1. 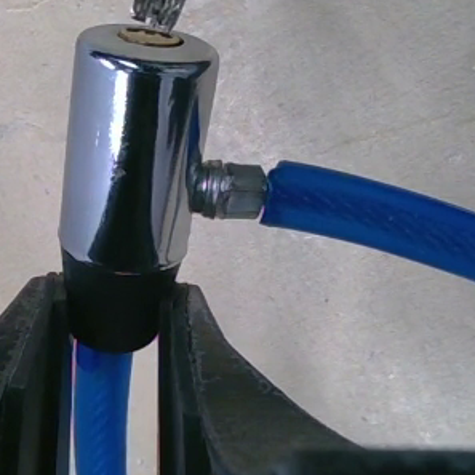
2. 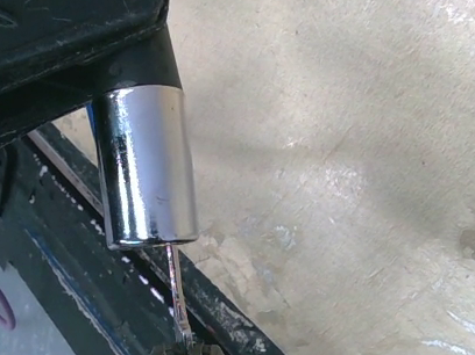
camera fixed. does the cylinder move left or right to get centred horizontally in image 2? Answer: right
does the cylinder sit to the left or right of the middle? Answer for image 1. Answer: left
